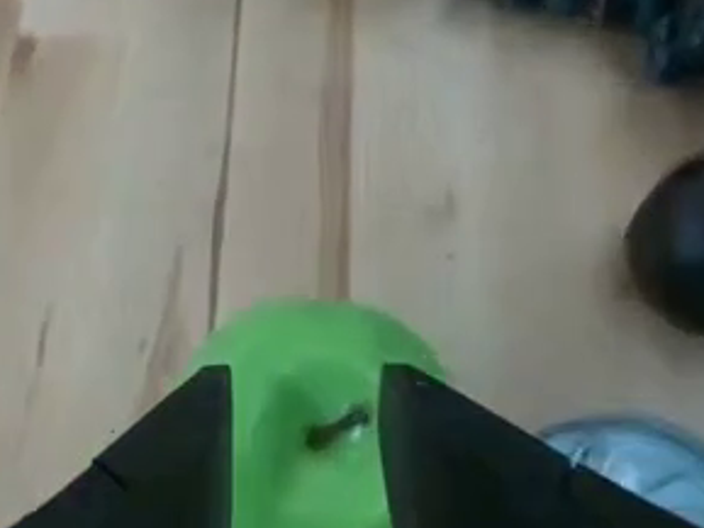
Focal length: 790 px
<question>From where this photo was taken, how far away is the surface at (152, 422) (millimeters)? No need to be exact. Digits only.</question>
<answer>83</answer>
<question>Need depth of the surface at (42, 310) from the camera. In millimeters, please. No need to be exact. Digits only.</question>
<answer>251</answer>
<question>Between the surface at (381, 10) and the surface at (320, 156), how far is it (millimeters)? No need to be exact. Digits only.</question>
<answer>70</answer>
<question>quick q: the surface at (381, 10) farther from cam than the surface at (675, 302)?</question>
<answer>yes</answer>
